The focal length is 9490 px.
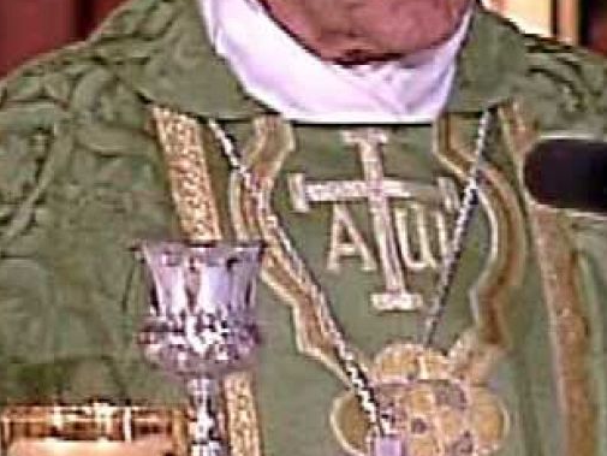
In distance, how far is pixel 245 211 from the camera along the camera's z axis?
8.86 metres

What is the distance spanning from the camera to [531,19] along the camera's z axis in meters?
13.1

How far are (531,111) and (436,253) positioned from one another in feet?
0.77

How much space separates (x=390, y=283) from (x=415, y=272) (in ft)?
0.10

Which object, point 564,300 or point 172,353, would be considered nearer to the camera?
point 172,353

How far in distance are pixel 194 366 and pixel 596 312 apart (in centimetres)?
156

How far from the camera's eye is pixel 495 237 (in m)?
8.91

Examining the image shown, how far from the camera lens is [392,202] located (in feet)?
29.2

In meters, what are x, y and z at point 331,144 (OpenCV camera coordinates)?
(0.03, -0.08, 8.91)

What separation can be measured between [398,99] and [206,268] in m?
1.62

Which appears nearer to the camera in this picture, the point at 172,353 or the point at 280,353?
the point at 172,353

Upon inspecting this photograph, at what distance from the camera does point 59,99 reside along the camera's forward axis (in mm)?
8881

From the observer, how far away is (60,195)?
875cm

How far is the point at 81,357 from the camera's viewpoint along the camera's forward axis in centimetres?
855

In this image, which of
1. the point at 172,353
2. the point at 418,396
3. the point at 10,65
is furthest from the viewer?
the point at 10,65

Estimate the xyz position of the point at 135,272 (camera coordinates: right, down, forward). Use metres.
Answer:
(-0.15, 0.04, 8.69)

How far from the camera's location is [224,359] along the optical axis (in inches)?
289

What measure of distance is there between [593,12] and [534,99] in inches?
164

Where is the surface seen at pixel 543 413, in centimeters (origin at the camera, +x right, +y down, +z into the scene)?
(22, 17, 873)

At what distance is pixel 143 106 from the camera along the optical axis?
8.93 metres

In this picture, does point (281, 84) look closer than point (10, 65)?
Yes

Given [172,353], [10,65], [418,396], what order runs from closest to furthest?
[172,353] < [418,396] < [10,65]

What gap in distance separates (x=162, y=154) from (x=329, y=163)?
0.16 m
